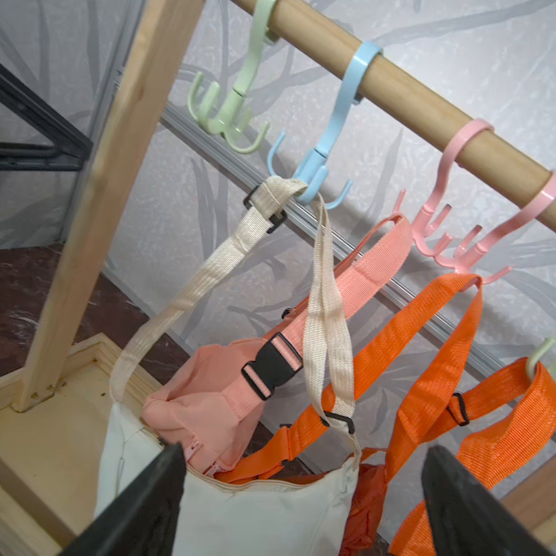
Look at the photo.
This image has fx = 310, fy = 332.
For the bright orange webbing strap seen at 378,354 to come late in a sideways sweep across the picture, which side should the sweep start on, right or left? left
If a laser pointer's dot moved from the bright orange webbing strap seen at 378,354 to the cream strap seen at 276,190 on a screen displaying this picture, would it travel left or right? left
